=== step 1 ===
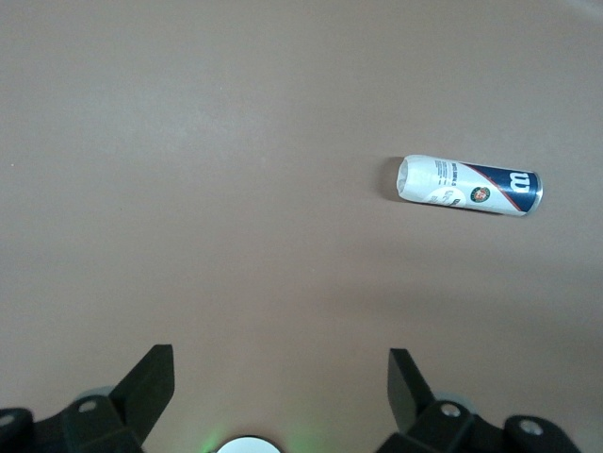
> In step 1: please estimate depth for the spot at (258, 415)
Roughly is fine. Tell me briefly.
Roughly 70 cm from the viewpoint.
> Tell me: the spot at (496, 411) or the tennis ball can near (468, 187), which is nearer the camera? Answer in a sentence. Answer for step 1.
It's the tennis ball can near (468, 187).
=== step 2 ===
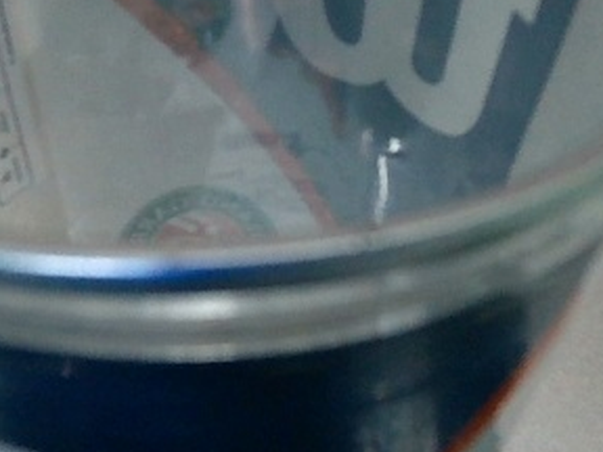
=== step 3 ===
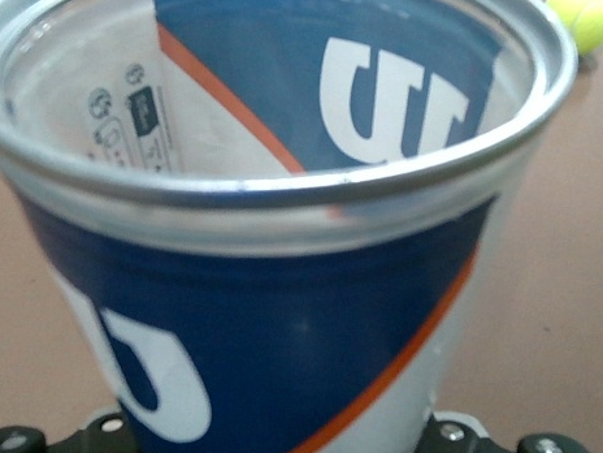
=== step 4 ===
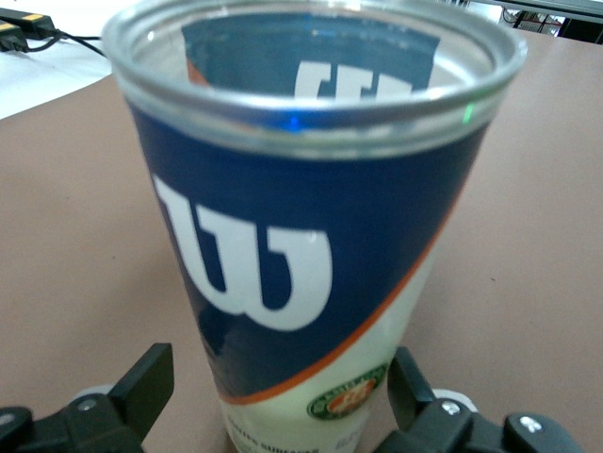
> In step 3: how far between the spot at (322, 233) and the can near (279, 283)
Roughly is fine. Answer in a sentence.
I'd say 1 cm.
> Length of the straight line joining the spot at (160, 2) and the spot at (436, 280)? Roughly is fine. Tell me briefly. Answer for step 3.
~9 cm
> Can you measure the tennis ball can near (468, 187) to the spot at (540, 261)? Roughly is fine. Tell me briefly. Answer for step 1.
Close to 23 cm.
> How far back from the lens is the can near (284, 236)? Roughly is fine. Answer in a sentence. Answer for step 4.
Its depth is about 8 cm.
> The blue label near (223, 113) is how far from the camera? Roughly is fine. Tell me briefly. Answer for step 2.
About 13 cm from the camera.
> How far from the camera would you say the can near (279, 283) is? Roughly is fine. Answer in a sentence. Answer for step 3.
It's roughly 7 cm from the lens.
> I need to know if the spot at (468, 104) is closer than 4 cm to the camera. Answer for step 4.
nope
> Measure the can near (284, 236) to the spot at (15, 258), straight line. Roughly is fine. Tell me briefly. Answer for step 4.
About 30 cm.
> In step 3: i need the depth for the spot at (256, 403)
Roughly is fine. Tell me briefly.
8 cm, roughly.
